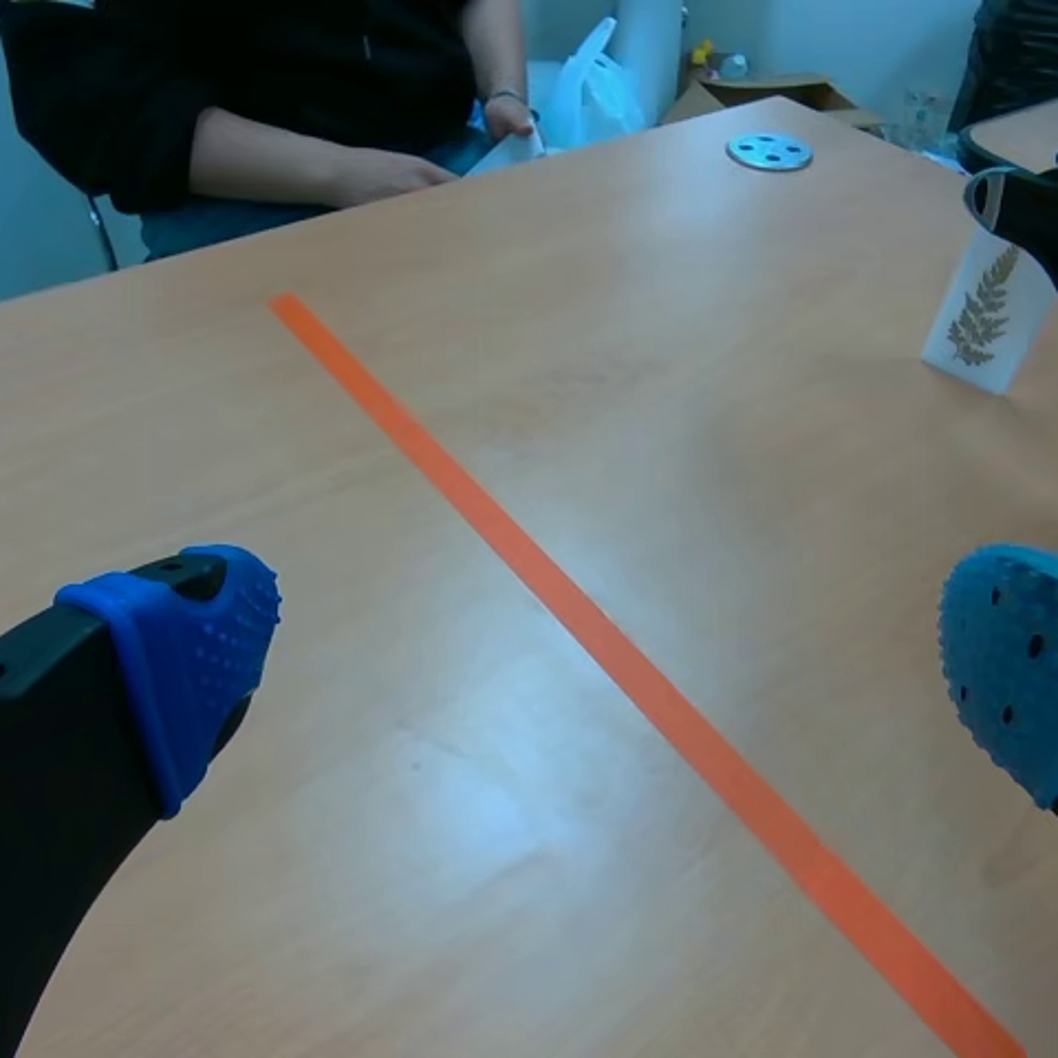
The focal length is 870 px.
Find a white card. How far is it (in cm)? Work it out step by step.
Location: (984, 307)
Opposite edges: (946, 291), (1036, 337)
Apparent span = √((1036 − 946)² + (337 − 291)²) = 101 px
Actual span ≈ 5.9 cm
Distance = focal length × actual span ÷ apparent span = 870 × 5.9 ÷ 101 = 50.8 cm
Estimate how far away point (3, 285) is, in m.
0.96
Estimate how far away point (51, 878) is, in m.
0.08
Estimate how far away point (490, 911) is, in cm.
30.7
